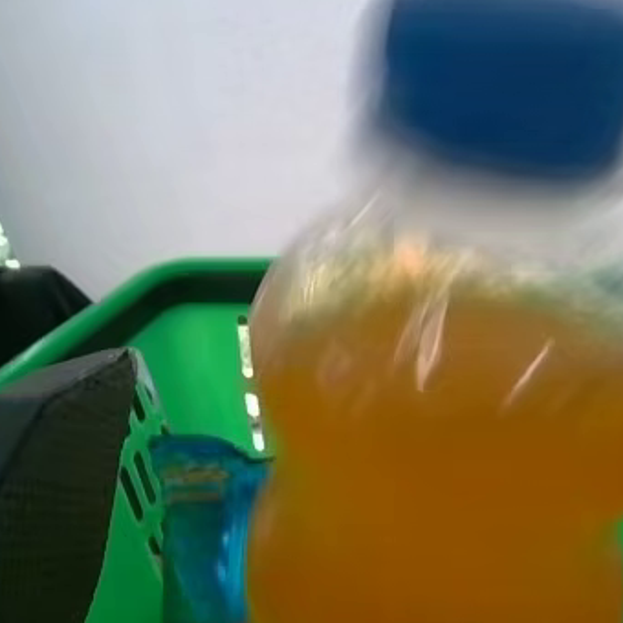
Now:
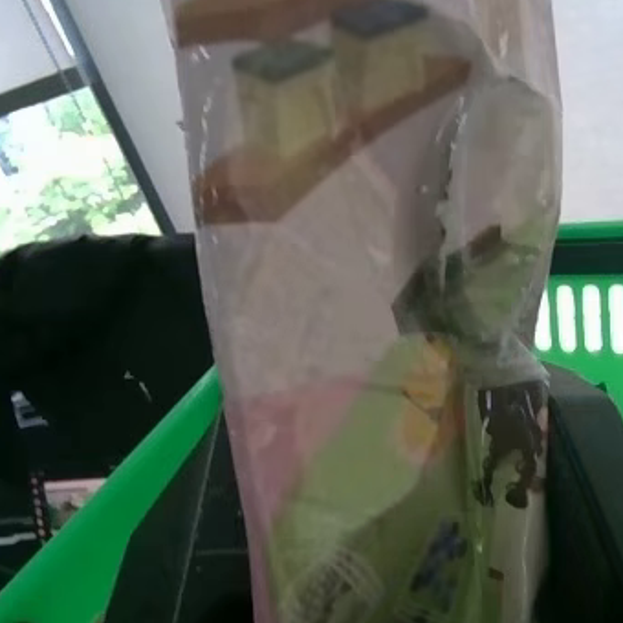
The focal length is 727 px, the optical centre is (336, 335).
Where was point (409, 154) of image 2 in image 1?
moved
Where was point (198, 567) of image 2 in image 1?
on the gripper
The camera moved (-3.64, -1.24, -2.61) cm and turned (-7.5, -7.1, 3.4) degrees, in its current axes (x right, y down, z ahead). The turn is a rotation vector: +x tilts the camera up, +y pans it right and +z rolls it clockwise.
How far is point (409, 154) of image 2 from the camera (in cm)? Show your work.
In image 1: it moved, so can't triangulate
Depth ≈ 6.8 cm
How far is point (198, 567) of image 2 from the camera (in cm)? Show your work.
In image 1: it moves with the camera, so can't triangulate
Depth ≈ 6.7 cm
